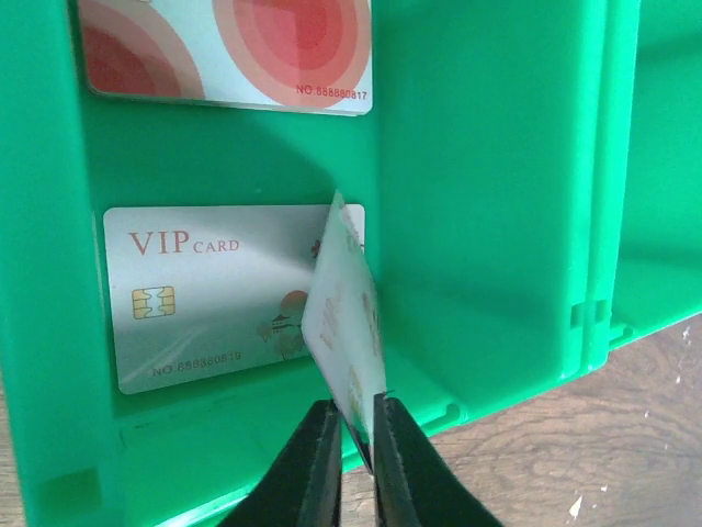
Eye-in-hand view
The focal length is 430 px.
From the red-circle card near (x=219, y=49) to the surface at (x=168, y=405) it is 4.0 inches.
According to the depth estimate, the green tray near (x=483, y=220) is 4.9 inches from the camera.
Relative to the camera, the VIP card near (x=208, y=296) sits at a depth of 5.1 inches.
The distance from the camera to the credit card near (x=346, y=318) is 4.2 inches.
